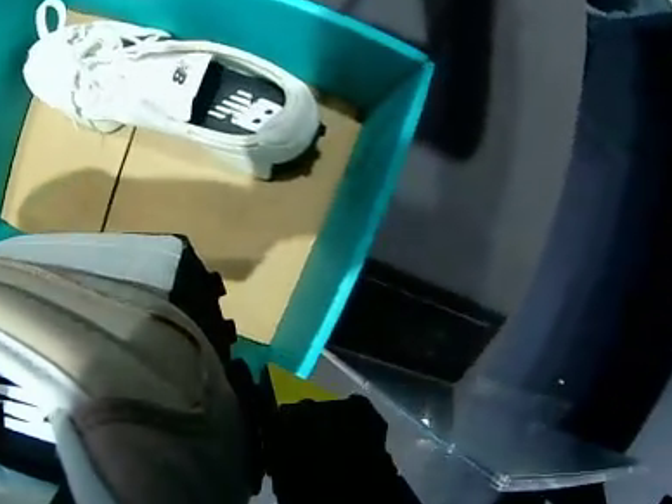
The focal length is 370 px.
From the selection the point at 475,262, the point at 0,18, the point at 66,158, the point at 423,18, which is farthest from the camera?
the point at 475,262

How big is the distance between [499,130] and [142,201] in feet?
1.329

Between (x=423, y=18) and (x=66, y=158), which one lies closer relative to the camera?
(x=66, y=158)

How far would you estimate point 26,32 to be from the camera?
0.216 metres

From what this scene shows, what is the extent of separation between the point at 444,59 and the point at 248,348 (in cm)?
37.7

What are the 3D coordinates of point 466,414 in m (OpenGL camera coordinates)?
(0.199, -0.229, -0.469)

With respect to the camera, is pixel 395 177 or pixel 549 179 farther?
pixel 549 179

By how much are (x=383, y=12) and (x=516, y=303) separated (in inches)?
15.09

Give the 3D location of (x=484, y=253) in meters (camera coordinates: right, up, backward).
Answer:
(0.179, -0.004, -0.415)

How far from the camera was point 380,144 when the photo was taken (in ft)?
0.884

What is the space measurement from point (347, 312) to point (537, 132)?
1.069ft

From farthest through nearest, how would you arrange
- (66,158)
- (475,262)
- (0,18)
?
1. (475,262)
2. (66,158)
3. (0,18)

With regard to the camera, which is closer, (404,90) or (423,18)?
(404,90)

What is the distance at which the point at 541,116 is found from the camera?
1.299ft

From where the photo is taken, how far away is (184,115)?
230 mm

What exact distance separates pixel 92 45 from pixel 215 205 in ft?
0.632

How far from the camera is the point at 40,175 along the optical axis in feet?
0.972

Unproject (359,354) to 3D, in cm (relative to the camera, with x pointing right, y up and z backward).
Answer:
(3.0, -11.6, -41.1)

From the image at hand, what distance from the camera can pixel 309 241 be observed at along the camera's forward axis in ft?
1.203

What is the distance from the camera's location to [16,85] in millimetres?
241

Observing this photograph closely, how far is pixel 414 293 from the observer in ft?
1.336

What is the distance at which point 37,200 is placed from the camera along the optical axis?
301 mm

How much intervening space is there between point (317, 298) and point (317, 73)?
192 mm
